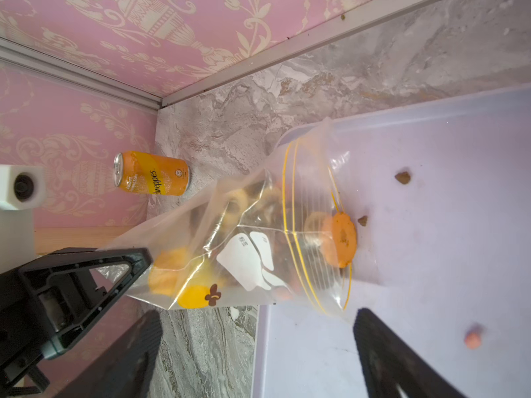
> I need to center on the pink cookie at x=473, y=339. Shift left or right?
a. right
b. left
a
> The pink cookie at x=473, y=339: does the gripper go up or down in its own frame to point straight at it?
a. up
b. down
b
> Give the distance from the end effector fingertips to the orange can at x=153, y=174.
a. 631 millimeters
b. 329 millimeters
b
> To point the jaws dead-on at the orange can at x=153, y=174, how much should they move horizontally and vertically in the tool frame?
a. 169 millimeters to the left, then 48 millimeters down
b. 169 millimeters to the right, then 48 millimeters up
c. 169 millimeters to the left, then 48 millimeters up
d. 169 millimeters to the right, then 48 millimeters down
a
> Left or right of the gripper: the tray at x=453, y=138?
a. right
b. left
a
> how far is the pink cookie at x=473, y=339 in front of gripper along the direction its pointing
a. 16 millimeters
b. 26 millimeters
b
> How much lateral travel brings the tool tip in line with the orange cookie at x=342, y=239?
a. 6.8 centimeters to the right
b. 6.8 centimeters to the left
a
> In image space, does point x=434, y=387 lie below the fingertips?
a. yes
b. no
a
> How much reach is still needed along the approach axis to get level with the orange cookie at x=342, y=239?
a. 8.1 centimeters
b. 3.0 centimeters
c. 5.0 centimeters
a
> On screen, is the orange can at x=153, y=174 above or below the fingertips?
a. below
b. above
b
